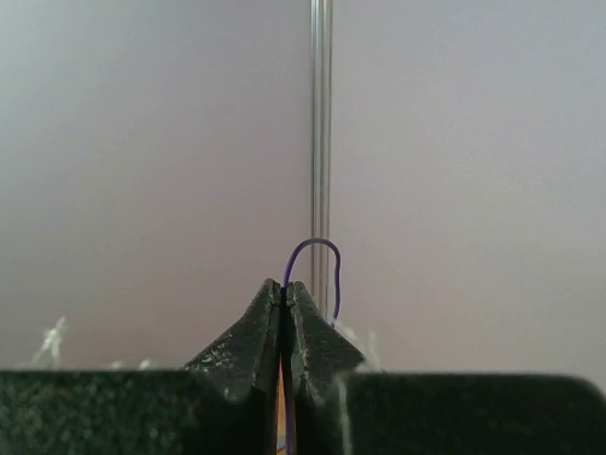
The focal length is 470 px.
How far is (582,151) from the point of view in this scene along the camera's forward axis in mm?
568

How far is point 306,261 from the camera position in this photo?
3.759ft

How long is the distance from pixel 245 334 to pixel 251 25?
0.900 m

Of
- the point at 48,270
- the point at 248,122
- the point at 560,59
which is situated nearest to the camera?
the point at 560,59

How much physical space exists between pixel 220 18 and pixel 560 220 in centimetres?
66.3

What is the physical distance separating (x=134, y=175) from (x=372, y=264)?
503mm

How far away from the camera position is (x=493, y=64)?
0.651 meters

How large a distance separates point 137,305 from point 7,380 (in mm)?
981

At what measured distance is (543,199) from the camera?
622mm

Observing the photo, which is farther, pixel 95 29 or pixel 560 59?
pixel 95 29

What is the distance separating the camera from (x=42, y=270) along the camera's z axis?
32.81 inches

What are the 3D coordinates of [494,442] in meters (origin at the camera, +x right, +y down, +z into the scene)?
(0.013, 0.014, 0.032)

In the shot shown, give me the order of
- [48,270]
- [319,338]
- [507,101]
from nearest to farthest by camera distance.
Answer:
[319,338]
[507,101]
[48,270]

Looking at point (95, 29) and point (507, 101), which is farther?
point (95, 29)

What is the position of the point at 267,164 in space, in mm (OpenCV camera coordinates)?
(-76, -133, 1000)

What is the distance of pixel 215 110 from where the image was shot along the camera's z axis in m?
0.905

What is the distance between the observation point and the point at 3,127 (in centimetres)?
73.9

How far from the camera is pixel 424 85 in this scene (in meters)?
0.766

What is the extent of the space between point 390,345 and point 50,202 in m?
0.709

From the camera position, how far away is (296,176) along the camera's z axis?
3.441 ft

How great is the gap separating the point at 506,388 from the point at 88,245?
3.039 feet

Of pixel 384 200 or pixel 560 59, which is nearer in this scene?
pixel 560 59

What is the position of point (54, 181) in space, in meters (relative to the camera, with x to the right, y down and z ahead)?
(-0.432, -0.080, 0.798)
